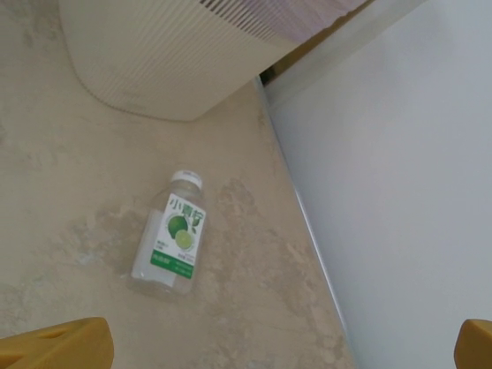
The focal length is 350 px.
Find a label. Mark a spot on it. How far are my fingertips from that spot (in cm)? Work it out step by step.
Where the fingertips would meet: at (283, 335), depth ≈ 9.4 cm
Label: at (177, 242), depth ≈ 39.6 cm
Forward = object depth - fingertip depth = 39.6 - 9.4 = 30.2 cm
Right of the fingertips ≈ -11.8 cm
Down from the fingertips ≈ 0.3 cm
Total distance = sqrt(forward^2 + right^2 + down^2) = sqrt(30.2^2 + (-11.8)^2 + 0.3^2) = 32.4 cm
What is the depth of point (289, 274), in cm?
58.5
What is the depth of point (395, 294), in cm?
67.0
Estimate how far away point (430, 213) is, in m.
0.624
